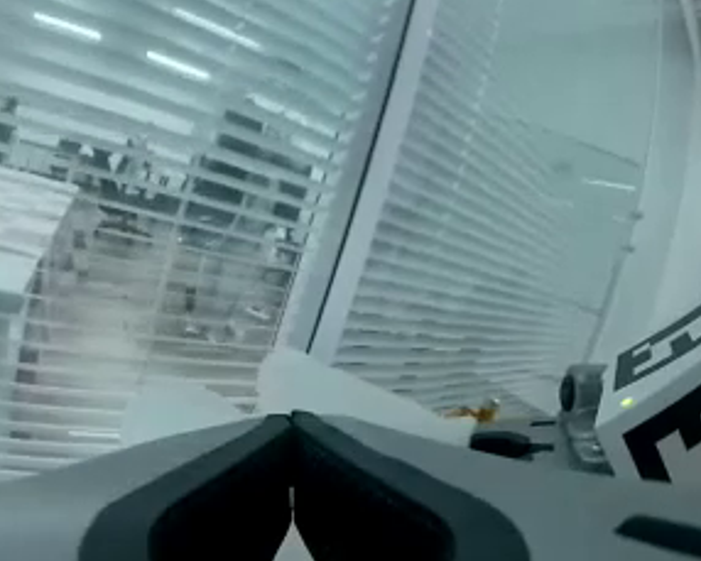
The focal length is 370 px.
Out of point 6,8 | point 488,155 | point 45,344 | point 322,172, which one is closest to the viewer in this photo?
point 6,8

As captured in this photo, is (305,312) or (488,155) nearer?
(305,312)

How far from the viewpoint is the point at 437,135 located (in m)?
0.440

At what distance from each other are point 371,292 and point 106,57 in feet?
1.213

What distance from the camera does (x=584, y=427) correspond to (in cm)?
16.1

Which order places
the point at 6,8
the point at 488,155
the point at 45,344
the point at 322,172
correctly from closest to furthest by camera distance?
the point at 6,8, the point at 45,344, the point at 322,172, the point at 488,155

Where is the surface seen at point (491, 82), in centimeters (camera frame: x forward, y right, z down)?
(47.3, 21.0, -27.4)

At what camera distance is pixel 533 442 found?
181 mm

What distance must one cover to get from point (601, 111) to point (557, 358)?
61.3 cm

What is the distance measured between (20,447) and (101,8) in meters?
0.406

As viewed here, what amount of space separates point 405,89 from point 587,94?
56.0 cm

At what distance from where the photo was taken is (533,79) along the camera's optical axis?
21.05 inches

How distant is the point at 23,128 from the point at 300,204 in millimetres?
253

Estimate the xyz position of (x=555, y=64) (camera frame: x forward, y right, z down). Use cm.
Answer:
(56.6, 38.1, -36.8)

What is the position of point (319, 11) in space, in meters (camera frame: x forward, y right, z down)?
(0.297, -0.020, -0.259)

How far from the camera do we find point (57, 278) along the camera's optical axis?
0.241m

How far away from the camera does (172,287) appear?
30.5 cm

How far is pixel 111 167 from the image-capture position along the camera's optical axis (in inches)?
9.40

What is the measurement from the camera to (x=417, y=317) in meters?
0.523

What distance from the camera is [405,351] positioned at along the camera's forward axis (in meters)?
0.533

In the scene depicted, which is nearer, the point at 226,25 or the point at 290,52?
the point at 226,25

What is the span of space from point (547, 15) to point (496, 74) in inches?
8.45
